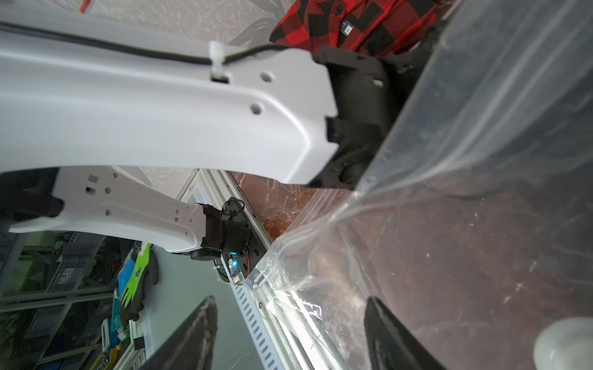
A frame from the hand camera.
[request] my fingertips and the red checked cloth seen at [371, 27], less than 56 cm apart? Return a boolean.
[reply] true
